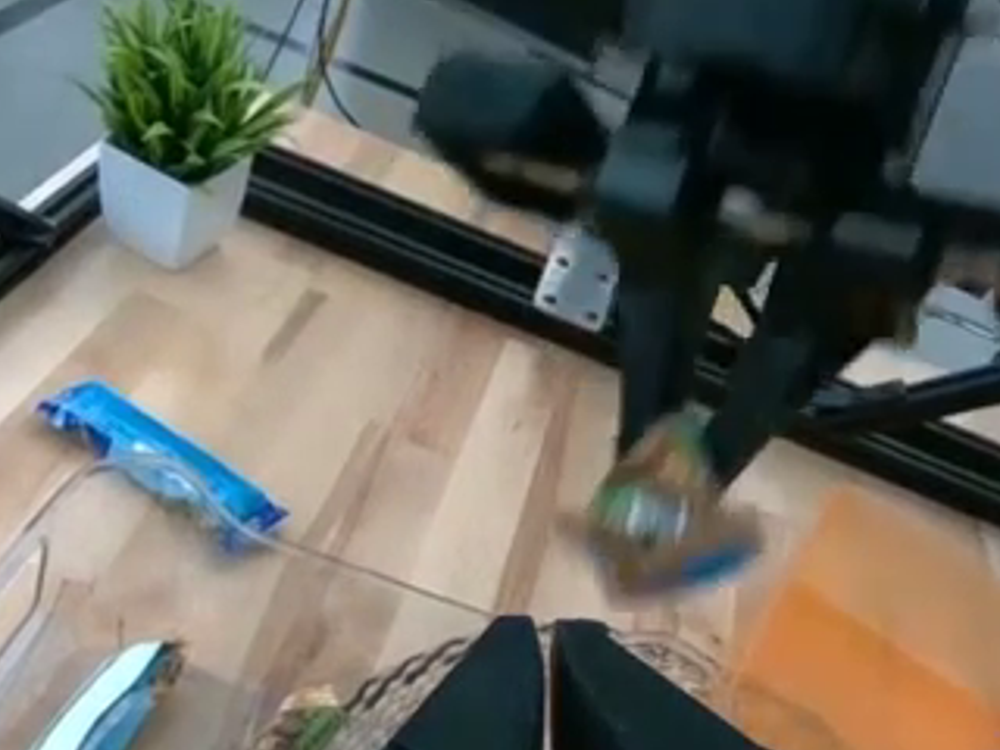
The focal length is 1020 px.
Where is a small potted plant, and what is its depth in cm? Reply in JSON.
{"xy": [189, 110], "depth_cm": 54.9}
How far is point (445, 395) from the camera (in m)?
0.62
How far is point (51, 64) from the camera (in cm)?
234.6
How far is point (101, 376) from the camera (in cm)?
54.3
